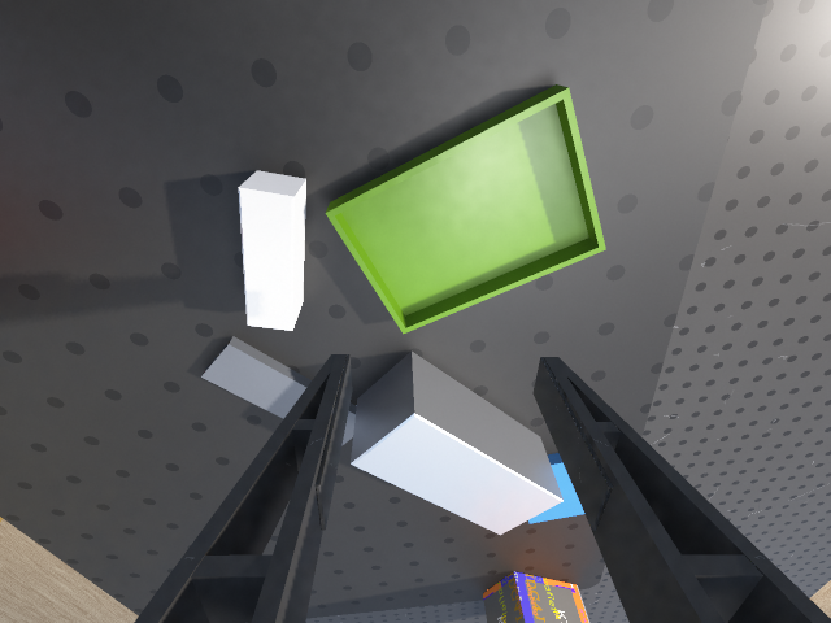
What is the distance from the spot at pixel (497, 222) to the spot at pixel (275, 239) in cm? about 8 cm
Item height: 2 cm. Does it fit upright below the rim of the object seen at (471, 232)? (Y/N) N
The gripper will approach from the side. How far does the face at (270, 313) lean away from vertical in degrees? about 90 degrees
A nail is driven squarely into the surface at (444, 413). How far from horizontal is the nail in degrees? about 0 degrees
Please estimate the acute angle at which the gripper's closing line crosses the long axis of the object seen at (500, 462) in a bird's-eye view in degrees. about 40 degrees
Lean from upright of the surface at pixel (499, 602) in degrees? about 0 degrees
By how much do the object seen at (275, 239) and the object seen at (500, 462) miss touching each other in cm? about 5 cm
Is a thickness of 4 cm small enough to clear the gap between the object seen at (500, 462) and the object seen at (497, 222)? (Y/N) N
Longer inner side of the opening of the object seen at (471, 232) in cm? about 8 cm
